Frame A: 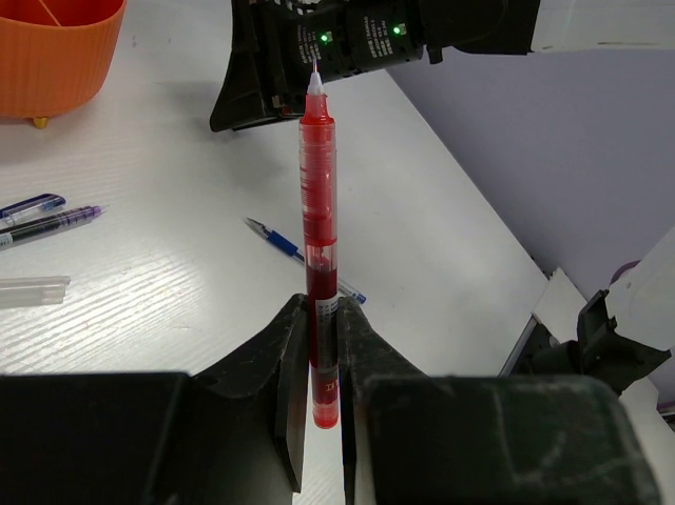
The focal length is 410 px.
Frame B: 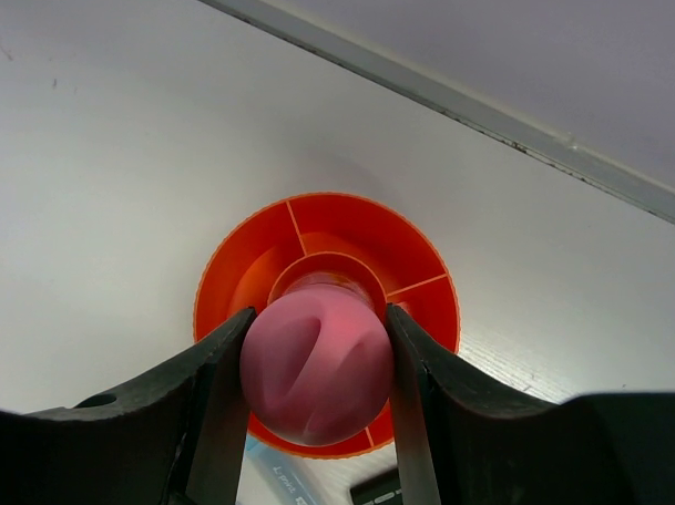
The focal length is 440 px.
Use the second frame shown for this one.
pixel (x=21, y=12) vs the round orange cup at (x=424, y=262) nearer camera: the round orange cup at (x=424, y=262)
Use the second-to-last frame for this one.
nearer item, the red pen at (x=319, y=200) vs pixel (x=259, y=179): the red pen at (x=319, y=200)
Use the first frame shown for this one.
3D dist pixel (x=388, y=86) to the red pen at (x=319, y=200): 0.669 metres
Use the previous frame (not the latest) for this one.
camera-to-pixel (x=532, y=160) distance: 0.700 metres
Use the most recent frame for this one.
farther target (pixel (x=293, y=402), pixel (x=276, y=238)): pixel (x=276, y=238)
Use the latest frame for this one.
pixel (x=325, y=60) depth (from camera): 0.404 metres
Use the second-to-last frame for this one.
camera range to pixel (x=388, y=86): 0.711 metres
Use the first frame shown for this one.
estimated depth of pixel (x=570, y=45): 0.269 metres
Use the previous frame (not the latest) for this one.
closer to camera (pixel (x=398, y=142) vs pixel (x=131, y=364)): pixel (x=131, y=364)
